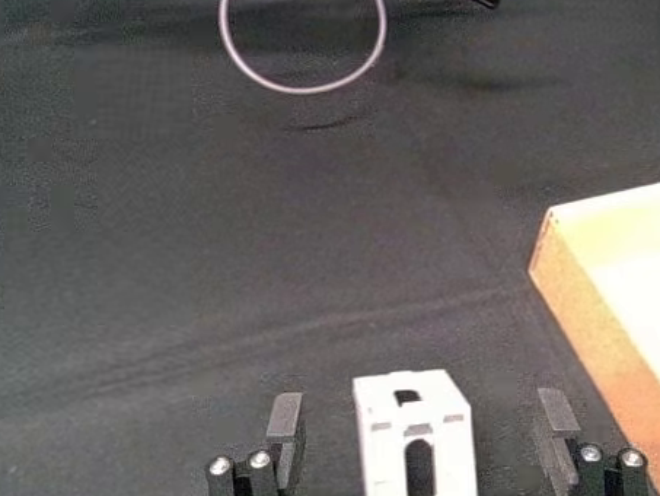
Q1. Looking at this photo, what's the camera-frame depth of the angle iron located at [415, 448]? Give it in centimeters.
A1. 18.4 cm

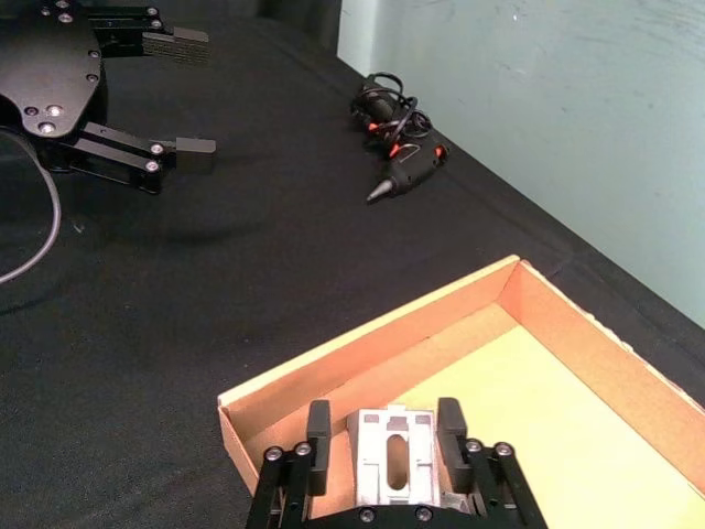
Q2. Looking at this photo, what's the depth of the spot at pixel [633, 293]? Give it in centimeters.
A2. 33.1 cm

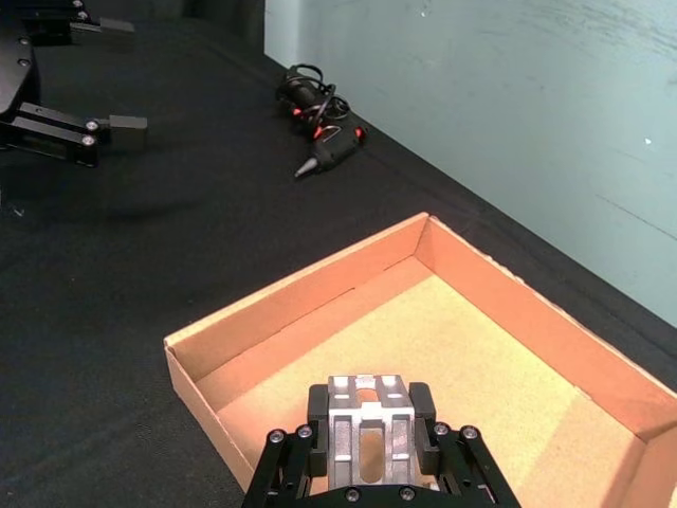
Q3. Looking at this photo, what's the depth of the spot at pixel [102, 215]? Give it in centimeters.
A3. 29.7 cm

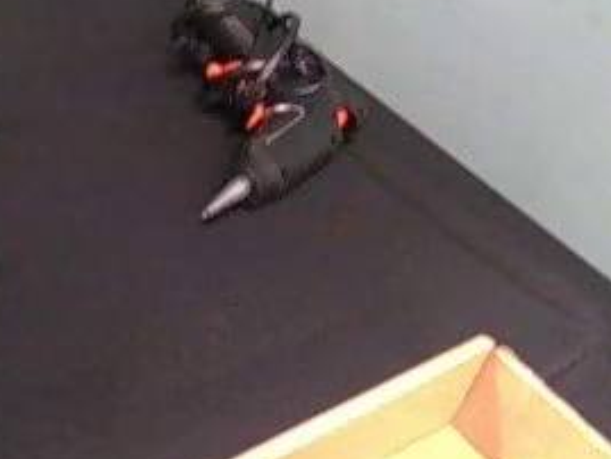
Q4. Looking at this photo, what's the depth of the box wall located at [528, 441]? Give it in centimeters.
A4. 30.5 cm

